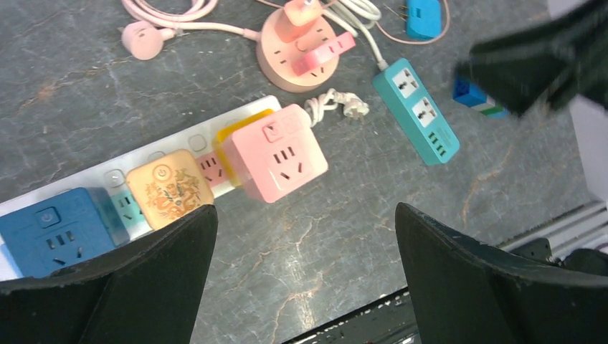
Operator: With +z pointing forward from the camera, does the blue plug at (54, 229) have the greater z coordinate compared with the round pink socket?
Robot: no
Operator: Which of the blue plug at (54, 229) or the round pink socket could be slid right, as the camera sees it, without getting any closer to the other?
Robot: the round pink socket
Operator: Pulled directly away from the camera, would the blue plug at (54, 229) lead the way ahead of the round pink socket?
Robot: no
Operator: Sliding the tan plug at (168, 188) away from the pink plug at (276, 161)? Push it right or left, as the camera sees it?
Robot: left
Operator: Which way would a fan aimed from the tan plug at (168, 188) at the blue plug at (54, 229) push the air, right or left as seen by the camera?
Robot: left
